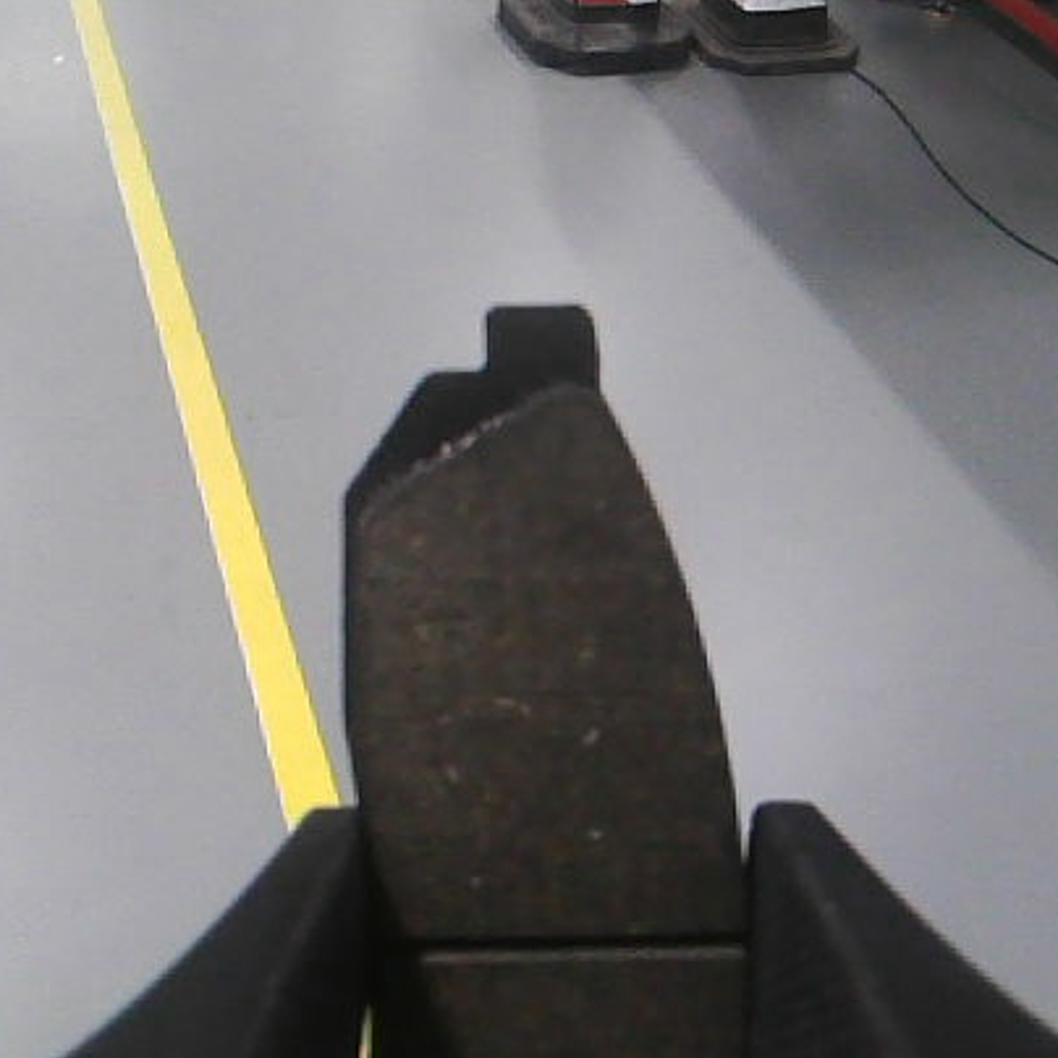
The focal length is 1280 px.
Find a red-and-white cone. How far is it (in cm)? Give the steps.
Location: (574, 35)
Edge pixels: (511, 36), (690, 36)
Apparent size = 690 - 511 = 179 px
Physical size ≈ 37.7 cm
Distance = focal length * physical size / apparent size = 1280 * 37.7 / 179 = 269.6 cm
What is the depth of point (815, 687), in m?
1.508
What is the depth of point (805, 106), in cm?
269.1
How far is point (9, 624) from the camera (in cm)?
143.8
